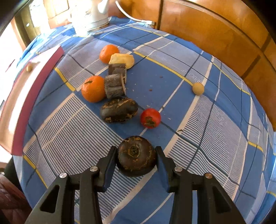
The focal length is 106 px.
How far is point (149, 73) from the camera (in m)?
0.183
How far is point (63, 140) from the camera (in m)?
0.126
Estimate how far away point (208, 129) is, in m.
0.143
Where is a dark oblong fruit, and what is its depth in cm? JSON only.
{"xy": [119, 110], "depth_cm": 11.0}
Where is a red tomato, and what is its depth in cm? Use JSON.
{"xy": [150, 118], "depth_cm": 12.4}
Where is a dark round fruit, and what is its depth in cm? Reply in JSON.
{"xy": [137, 156], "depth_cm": 10.0}
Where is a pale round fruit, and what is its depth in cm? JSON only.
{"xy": [198, 88], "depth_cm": 16.0}
